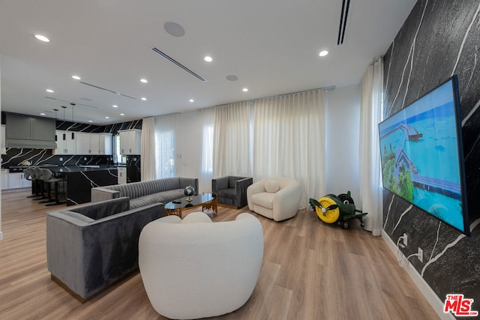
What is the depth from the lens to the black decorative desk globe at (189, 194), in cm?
334.4
